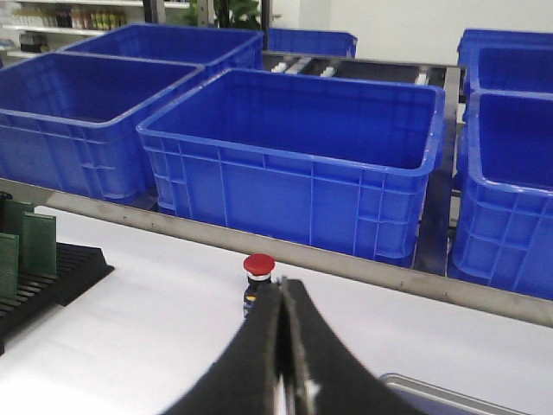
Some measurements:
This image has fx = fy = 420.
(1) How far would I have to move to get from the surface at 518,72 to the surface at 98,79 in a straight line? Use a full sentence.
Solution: A string stretched from the surface at 518,72 to the surface at 98,79 would measure 96.2 cm.
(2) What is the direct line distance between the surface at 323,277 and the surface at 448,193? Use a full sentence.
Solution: The real-world distance between the surface at 323,277 and the surface at 448,193 is approximately 28.9 cm.
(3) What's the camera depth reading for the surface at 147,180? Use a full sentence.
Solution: Relative to the camera, the surface at 147,180 sits at a depth of 77.5 cm.
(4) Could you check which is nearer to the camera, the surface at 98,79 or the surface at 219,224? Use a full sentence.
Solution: Of the surface at 98,79 and the surface at 219,224, nearest the camera position is the surface at 219,224.
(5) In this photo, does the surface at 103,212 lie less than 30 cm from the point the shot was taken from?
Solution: no
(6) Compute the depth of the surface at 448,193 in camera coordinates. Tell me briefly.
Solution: The depth at the surface at 448,193 is 73.7 cm.
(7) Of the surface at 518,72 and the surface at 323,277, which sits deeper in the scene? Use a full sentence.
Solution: Comparing the surface at 323,277 and the surface at 518,72, the more distant object is the surface at 518,72.
